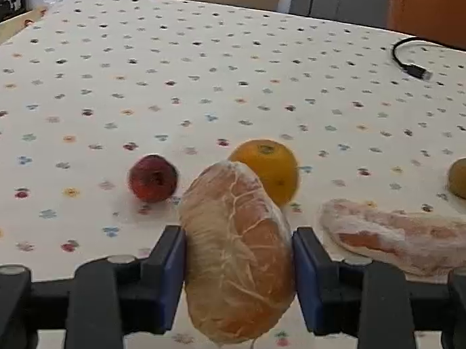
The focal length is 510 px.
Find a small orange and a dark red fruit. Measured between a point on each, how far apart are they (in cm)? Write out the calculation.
Small orange: at (271, 160), depth ≈ 24.8 cm
Dark red fruit: at (151, 179), depth ≈ 24.2 cm
Difference across the image ≈ 5.9 cm
Depth difference = 24.8 - 24.2 = 0.6 cm
Distance = √(difference across the image² + depth difference²) = √(5.9² + 0.6²) = 5.9 cm
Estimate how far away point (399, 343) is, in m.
0.070
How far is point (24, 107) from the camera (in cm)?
30.8
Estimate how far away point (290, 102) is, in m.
0.372
